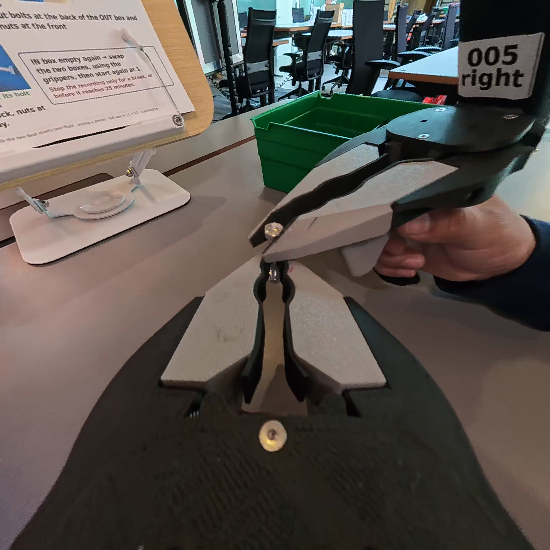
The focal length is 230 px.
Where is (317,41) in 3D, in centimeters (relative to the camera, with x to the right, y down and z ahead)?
(55.1, -304.2, 300.8)

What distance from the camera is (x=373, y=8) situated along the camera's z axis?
1.723 m

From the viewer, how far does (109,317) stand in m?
0.231

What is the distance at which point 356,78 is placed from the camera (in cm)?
180.1

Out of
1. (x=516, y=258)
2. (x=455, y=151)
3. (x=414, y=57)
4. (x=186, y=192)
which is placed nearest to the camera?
(x=455, y=151)

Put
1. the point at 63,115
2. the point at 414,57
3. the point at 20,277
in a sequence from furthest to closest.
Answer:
1. the point at 414,57
2. the point at 20,277
3. the point at 63,115

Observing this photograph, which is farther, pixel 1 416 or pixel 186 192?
pixel 186 192

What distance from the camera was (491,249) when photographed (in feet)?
0.522

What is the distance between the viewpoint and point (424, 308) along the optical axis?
23.3 centimetres

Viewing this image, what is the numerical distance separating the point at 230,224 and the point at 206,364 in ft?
0.934

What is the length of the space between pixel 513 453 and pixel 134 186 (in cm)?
53.7

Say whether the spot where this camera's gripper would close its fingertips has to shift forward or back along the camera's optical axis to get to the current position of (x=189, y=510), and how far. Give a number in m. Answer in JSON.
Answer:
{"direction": "back", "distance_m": 0.112}

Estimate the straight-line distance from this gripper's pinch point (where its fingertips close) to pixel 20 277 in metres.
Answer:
0.318

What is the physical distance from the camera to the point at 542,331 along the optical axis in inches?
8.46

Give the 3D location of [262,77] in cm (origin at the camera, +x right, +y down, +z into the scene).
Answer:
(-14.0, -227.3, 265.5)

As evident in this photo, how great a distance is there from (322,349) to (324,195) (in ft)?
0.318

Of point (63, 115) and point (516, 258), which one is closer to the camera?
point (516, 258)

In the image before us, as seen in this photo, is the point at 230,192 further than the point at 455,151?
Yes

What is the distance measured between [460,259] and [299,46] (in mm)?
4681

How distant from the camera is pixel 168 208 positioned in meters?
0.354

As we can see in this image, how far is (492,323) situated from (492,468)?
0.126 metres

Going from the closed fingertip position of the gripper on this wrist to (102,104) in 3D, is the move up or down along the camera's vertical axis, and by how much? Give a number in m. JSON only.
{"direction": "up", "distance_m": 0.158}

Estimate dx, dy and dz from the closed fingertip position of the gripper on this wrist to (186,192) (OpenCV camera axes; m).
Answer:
(-0.147, -0.122, 0.232)

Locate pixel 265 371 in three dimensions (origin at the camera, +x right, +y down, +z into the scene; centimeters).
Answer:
(-0.8, 8.1, 19.5)

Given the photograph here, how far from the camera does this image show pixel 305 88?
3.901 metres

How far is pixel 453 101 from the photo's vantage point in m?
1.362

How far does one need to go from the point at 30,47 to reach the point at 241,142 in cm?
38.5
